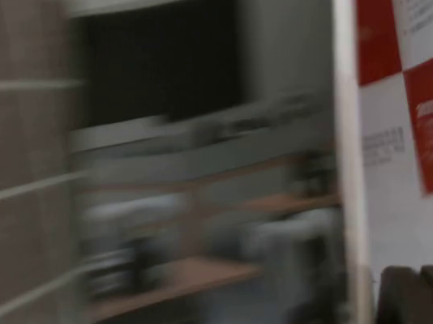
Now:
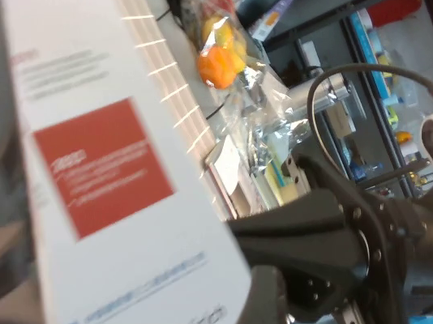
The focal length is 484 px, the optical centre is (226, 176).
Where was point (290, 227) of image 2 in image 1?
out of view
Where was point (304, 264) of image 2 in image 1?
out of view
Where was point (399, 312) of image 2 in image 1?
out of view
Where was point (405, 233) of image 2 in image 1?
out of view
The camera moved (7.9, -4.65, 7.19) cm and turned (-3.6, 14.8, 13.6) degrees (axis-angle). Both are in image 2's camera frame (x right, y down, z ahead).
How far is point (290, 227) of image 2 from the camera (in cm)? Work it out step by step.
Same point in image 1: out of view, so can't triangulate
Depth: about 22.5 cm
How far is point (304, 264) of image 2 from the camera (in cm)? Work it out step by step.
Same point in image 1: out of view, so can't triangulate
Depth: about 22.1 cm
